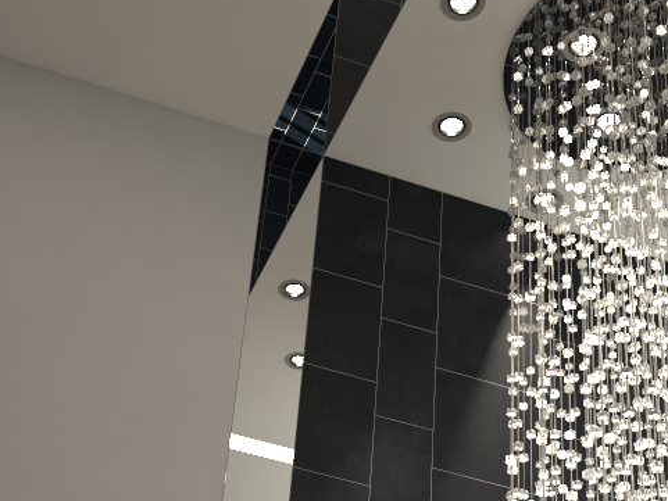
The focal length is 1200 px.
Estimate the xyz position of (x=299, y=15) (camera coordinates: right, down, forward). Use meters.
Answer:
(-0.17, -1.02, 5.76)

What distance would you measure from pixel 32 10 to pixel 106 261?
4.03 feet

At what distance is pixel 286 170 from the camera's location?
6.24m

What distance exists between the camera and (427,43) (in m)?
5.85

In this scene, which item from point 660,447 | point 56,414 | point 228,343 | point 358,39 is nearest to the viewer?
point 660,447

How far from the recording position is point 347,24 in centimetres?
578

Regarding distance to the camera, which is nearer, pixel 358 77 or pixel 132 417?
pixel 132 417

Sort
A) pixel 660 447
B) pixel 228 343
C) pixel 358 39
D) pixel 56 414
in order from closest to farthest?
pixel 660 447
pixel 56 414
pixel 228 343
pixel 358 39

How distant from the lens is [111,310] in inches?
211

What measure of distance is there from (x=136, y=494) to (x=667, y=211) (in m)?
2.56

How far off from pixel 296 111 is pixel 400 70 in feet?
1.83

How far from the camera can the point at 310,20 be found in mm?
5775

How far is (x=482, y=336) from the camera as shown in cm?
606

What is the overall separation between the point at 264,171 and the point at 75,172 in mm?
968

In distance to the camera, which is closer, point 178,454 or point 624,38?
point 178,454

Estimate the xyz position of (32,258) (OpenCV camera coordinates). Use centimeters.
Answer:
(-134, 3, 536)

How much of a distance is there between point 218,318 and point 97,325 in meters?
0.58

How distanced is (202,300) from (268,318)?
32 cm

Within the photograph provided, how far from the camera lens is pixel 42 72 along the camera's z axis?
6036 millimetres

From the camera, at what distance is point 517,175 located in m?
5.73

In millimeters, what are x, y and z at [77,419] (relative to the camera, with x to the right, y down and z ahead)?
(-1074, 693, 4947)

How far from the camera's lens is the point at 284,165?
6.25 metres

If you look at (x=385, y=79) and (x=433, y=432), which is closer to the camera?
(x=433, y=432)
